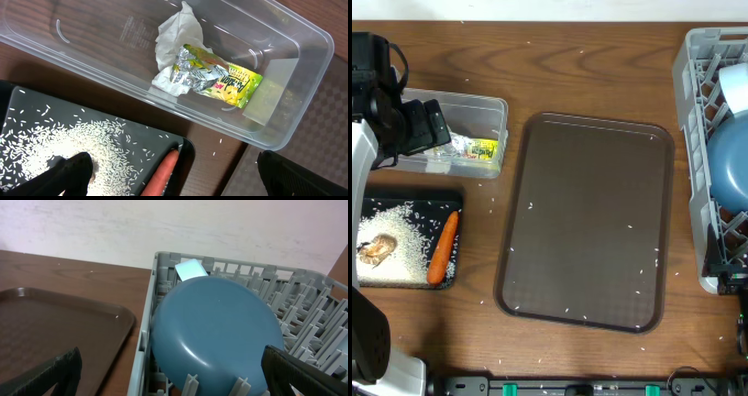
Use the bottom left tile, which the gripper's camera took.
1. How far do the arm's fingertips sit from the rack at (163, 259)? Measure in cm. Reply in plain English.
The rack at (163, 259) is located 41.3 cm from the end effector's fingertips.
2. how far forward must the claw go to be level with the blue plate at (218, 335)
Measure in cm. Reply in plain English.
The gripper's remaining advance to be level with the blue plate at (218, 335) is 9.9 cm.
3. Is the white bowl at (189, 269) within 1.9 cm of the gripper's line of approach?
no
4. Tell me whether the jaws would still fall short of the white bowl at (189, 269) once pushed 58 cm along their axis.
no
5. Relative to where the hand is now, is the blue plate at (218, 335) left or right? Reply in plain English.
The lateral correction needed for the blue plate at (218, 335) is to the right.
